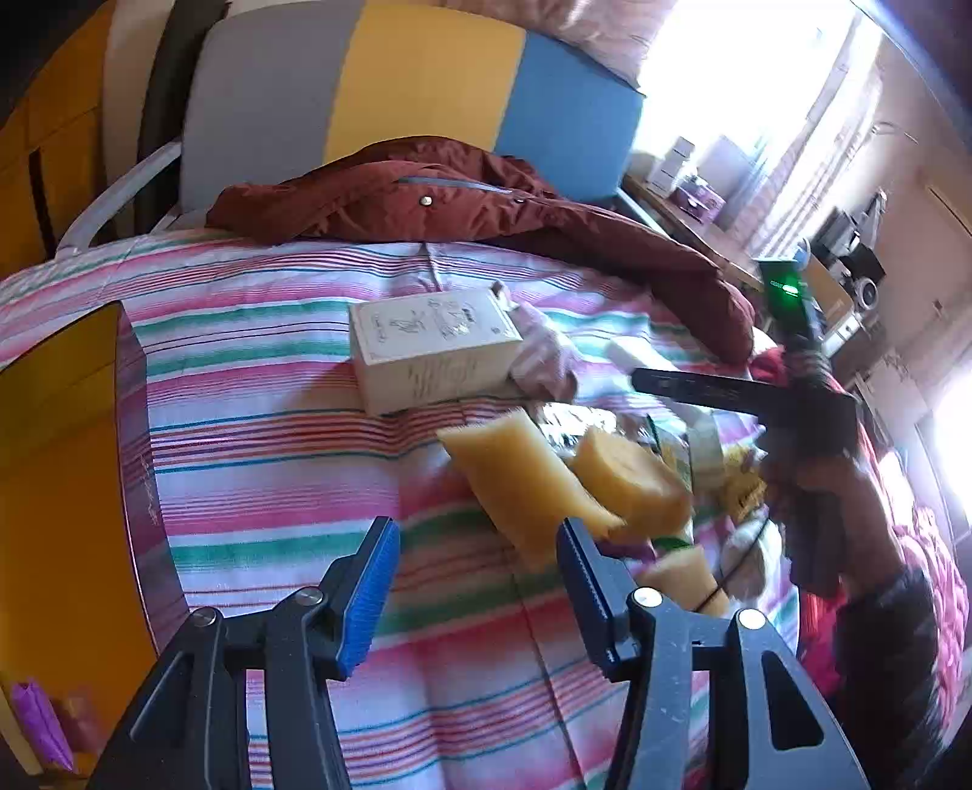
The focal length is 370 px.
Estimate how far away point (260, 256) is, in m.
0.274
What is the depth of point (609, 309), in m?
0.389
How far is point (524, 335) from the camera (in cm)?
25.7
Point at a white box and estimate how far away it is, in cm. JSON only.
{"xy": [420, 349], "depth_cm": 20.1}
